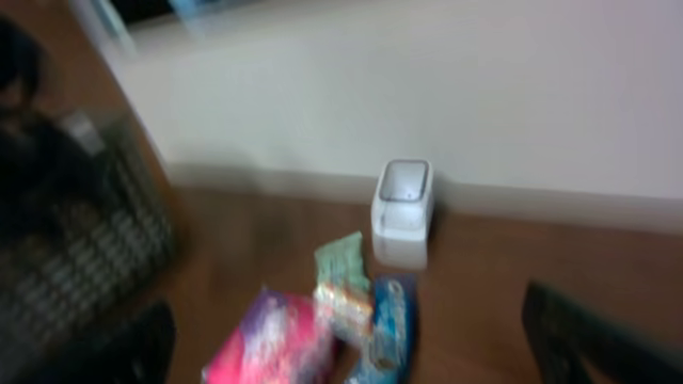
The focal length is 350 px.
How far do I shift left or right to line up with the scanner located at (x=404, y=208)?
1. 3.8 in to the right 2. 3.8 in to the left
1.
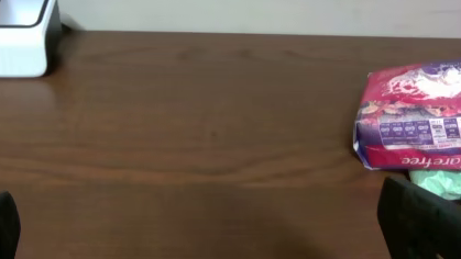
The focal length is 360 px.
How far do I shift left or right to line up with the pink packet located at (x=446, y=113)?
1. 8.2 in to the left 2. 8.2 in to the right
2.
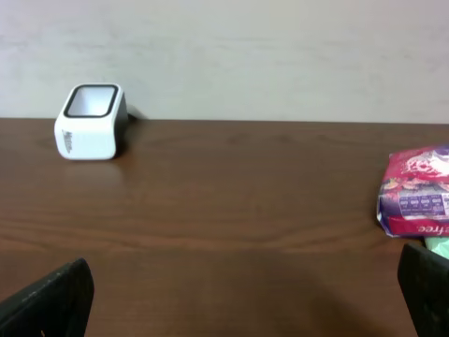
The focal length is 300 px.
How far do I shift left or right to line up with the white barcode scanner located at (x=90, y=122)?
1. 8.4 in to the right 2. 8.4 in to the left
2.
